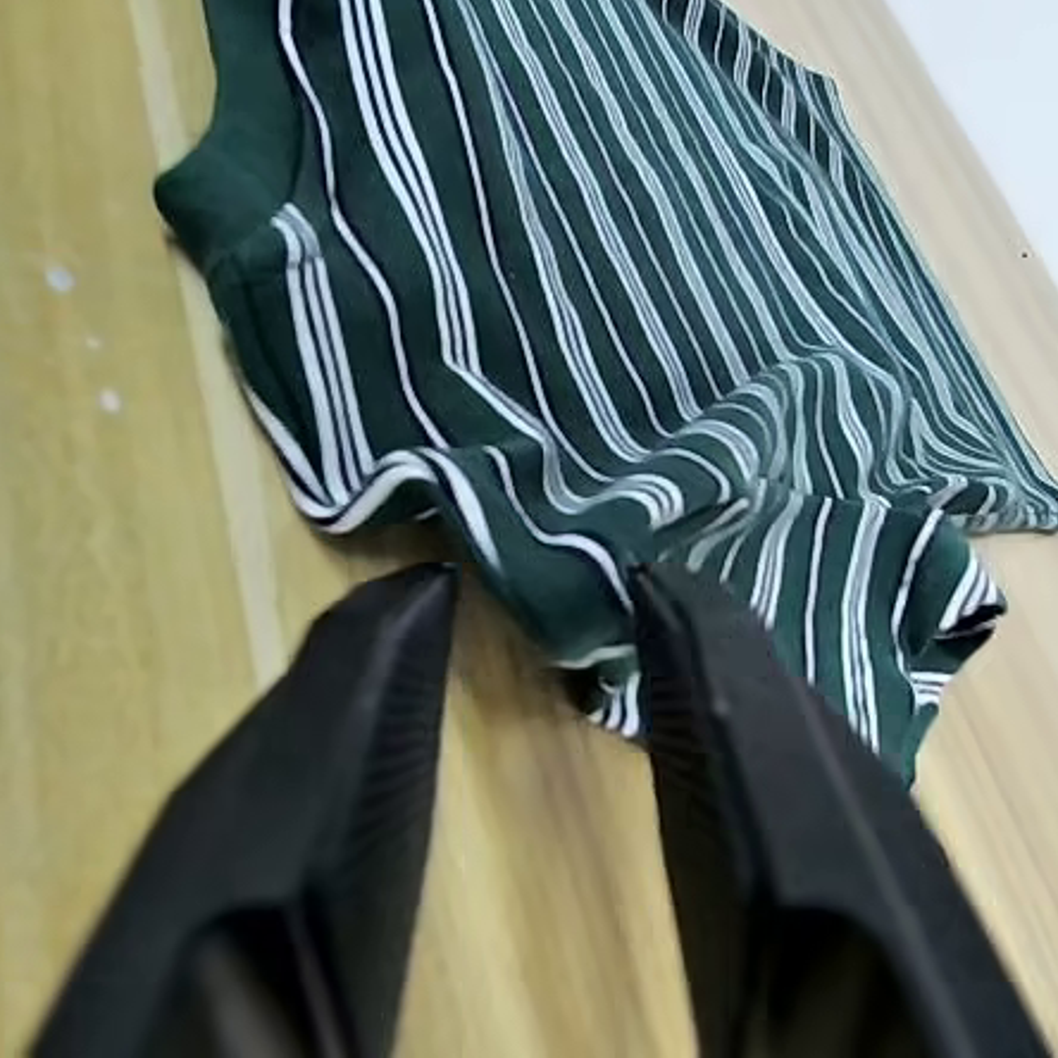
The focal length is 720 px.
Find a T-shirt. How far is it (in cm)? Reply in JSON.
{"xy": [570, 284], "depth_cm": 18.0}
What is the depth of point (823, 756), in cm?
6.4
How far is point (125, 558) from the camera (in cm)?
10.5
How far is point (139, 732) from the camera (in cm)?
9.8
